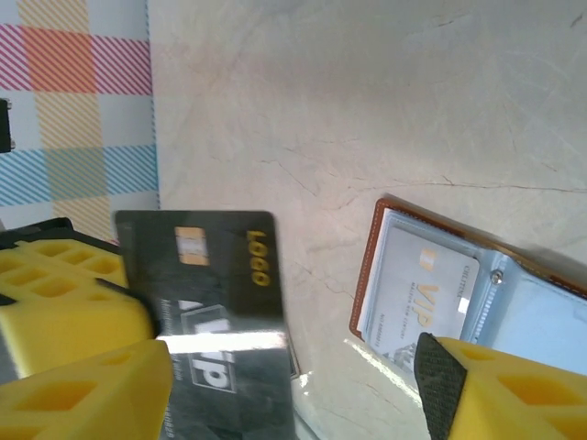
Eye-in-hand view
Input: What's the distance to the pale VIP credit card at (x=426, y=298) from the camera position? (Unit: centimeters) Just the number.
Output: 19.9
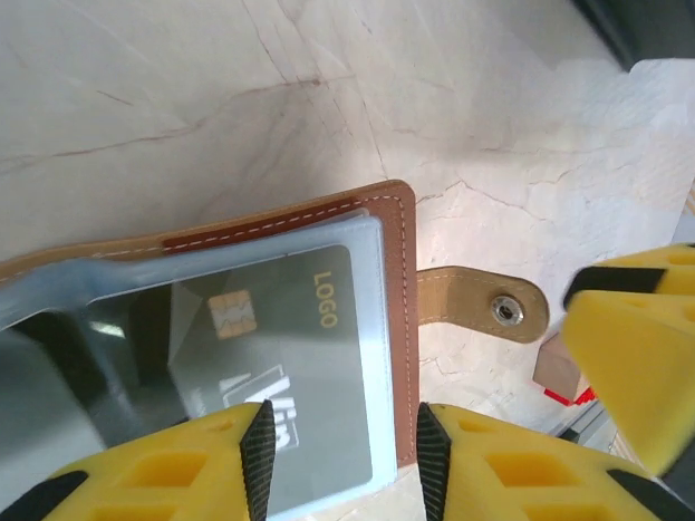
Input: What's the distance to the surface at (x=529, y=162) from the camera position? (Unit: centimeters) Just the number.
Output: 21.1
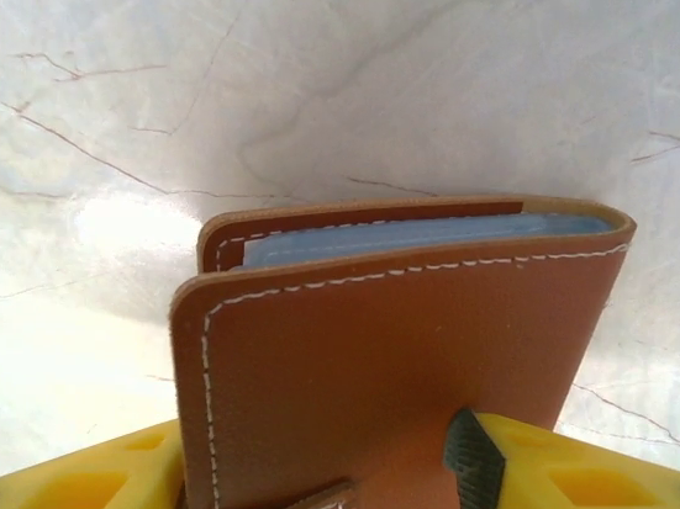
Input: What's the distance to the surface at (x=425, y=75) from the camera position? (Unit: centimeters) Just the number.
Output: 8.3
